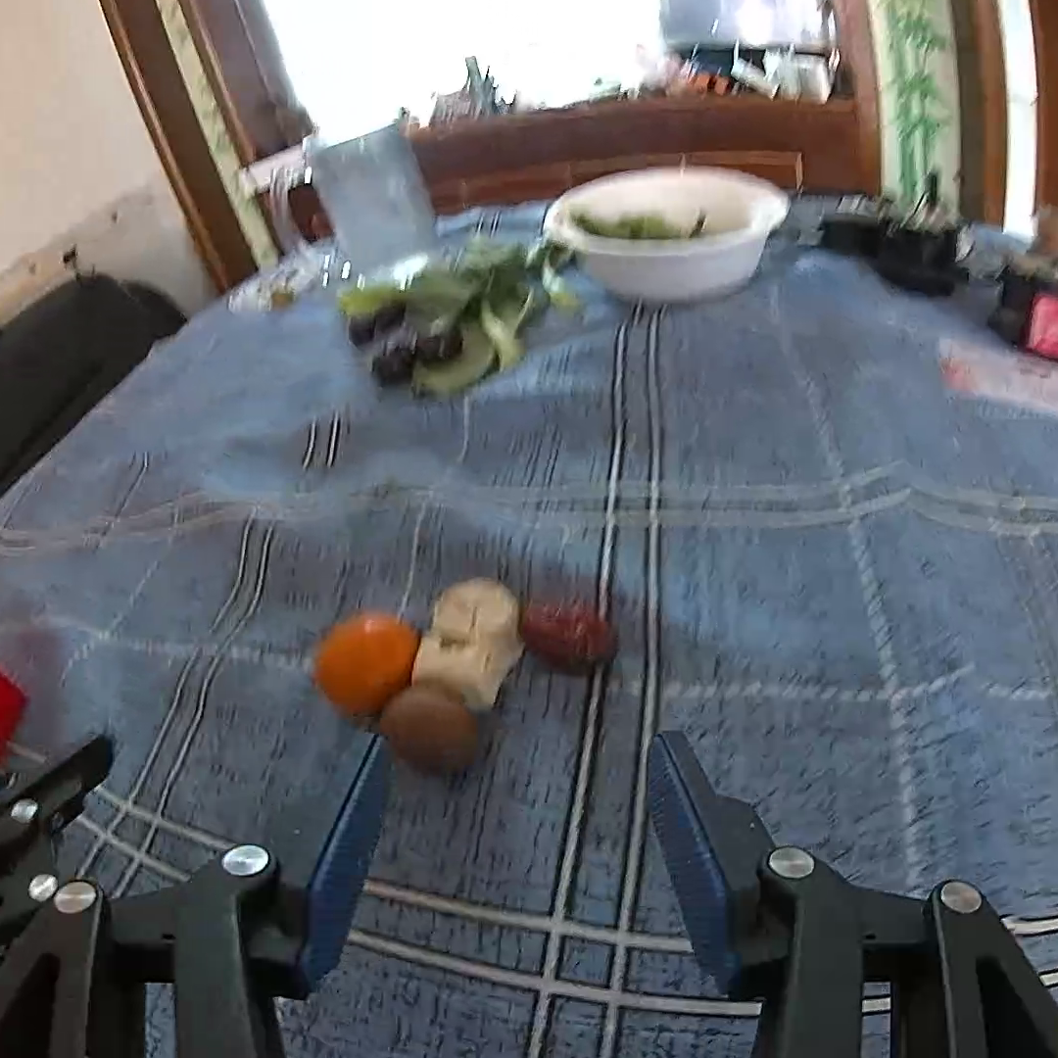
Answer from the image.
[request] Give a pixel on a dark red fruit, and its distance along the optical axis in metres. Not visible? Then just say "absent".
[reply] (x=568, y=636), 0.170 meters
